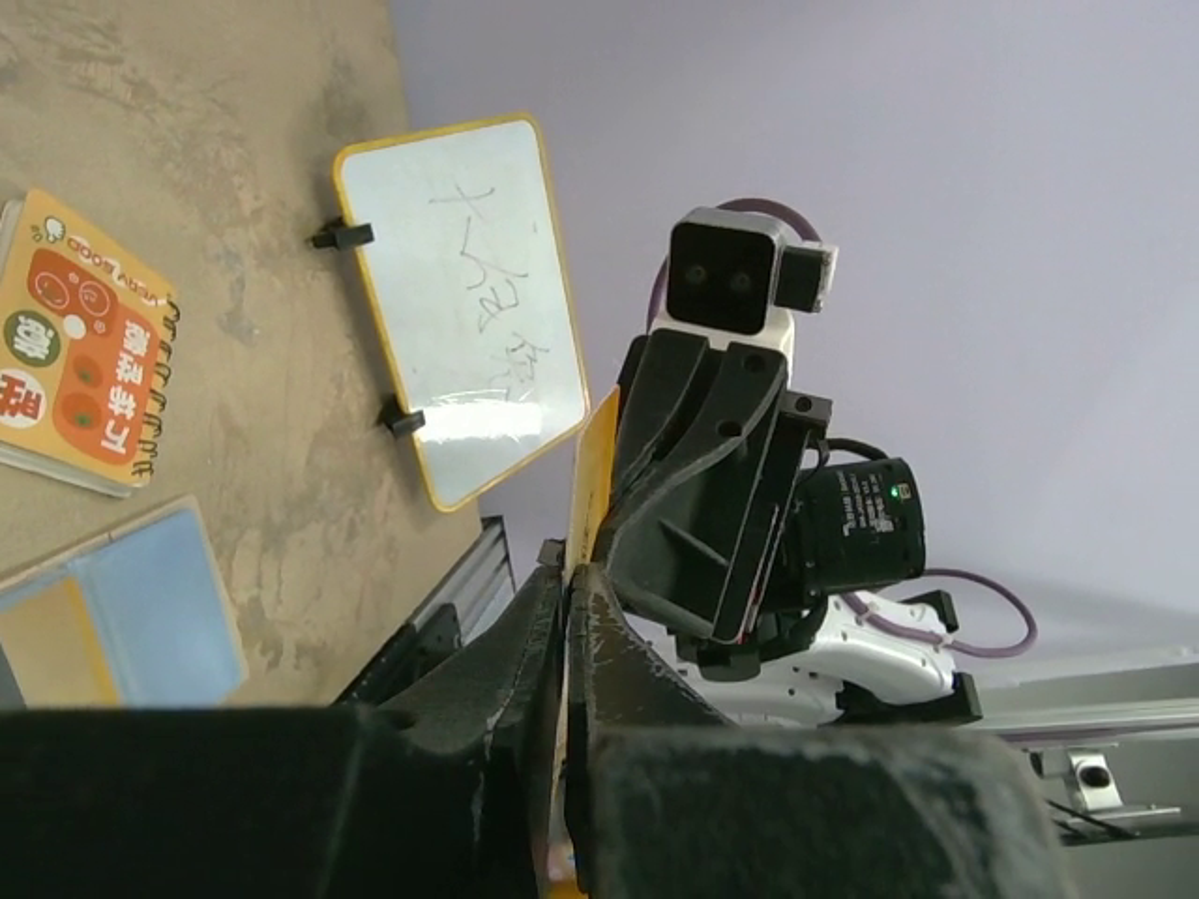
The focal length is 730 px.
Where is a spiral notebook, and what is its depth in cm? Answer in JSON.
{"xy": [88, 317], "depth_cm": 30.2}
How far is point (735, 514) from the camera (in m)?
0.245
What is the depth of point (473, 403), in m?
0.634
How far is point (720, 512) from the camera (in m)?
0.246
